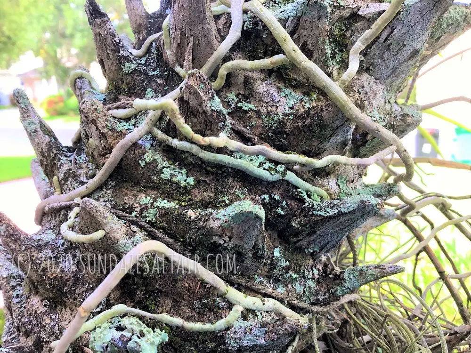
Say which is nearer to the lens: the orchid aerial root near column 159, row 318 or the spot at column 109, row 31.
=> orchid aerial root near column 159, row 318
If I'm looking through this camera, how far away is the white orchid root near column 244, row 148? I need it in centimetres. Number only.
=> 16.2
what depth is the spot at column 337, row 135 at
I need it in centimetres. Number only.
=> 18.4
Would you say the spot at column 378, row 191 lies more than 30 cm from where the camera is? Reply YES or NO.
=> NO.
